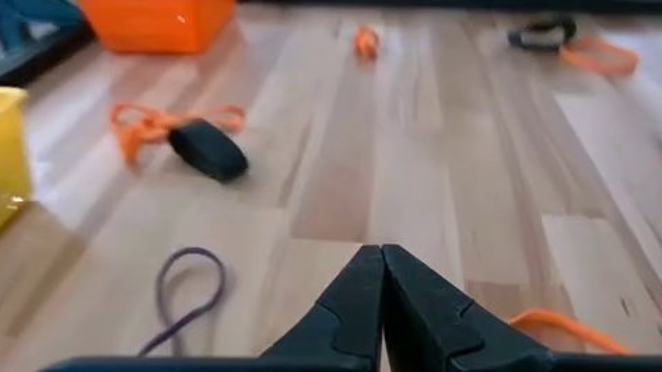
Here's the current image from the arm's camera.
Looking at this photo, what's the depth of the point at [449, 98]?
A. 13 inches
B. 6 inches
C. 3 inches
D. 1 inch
A
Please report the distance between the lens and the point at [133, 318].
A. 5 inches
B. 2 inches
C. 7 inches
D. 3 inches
C
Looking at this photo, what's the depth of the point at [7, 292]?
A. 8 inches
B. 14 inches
A
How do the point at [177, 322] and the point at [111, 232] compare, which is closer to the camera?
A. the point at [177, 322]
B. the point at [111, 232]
A
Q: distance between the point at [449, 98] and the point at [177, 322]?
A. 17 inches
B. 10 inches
B
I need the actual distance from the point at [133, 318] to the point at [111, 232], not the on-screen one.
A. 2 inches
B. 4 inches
A
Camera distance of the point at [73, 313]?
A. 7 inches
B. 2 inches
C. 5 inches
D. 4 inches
A
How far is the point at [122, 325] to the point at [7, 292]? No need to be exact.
2 inches
